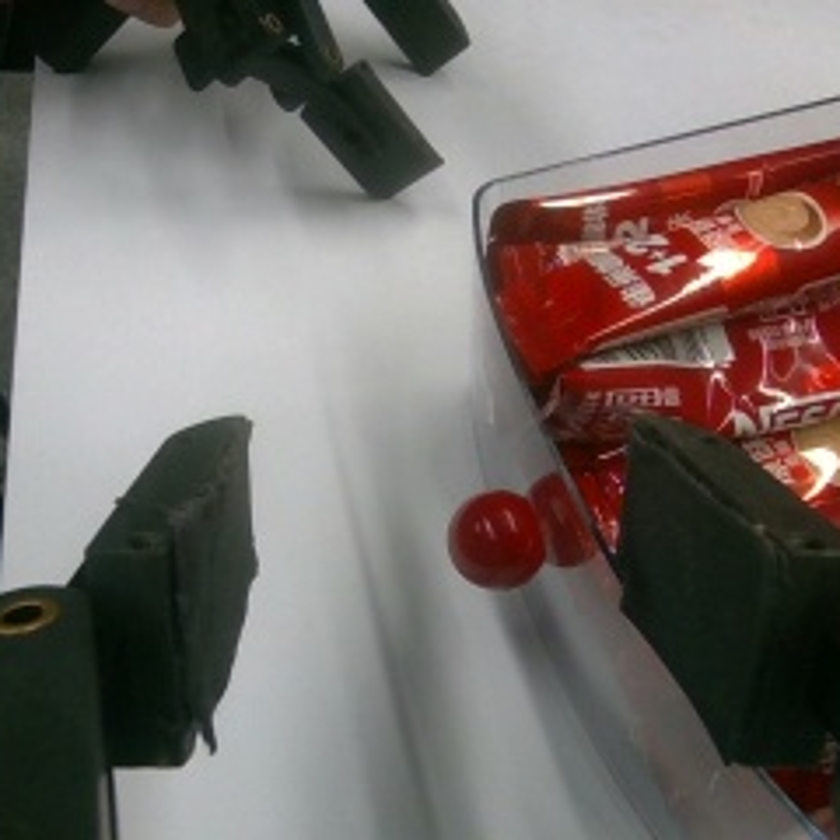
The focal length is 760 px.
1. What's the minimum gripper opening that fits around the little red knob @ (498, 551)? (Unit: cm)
It measures about 1.6 centimeters.
